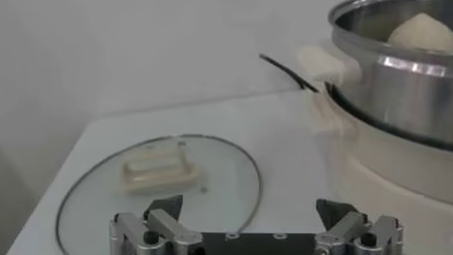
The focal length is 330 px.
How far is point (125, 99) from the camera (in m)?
0.66
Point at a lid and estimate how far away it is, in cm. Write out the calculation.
Location: (196, 167)
Edges: (57, 237), (254, 162)
Size in pixels = √((254 - 57)² + (237 - 162)²) = 211 px
Physical size ≈ 27.0 cm
Distance from the camera = focal length × physical size / size in pixels = 330 × 27.0 / 211 = 42.2 cm
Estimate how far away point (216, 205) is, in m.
0.41
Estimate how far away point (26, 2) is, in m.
0.56
